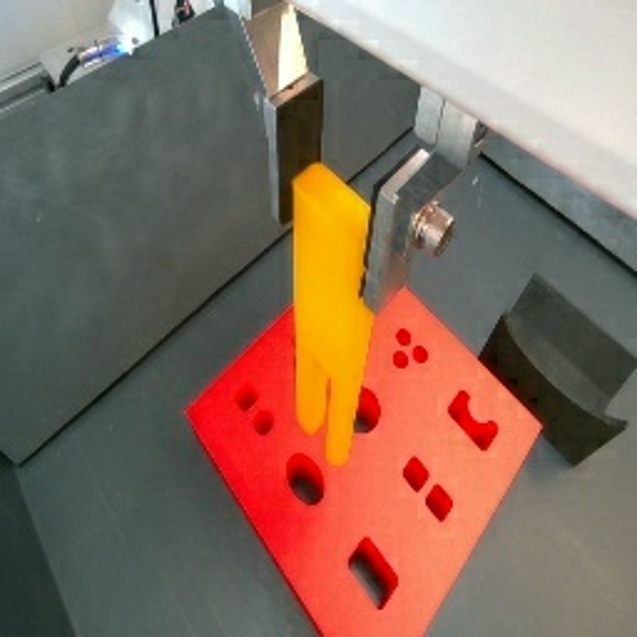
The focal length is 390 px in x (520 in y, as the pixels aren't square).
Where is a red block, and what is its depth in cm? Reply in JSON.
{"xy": [376, 511], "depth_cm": 32.0}
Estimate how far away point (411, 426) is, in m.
0.35
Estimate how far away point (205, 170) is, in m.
0.43
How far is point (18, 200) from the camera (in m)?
0.34
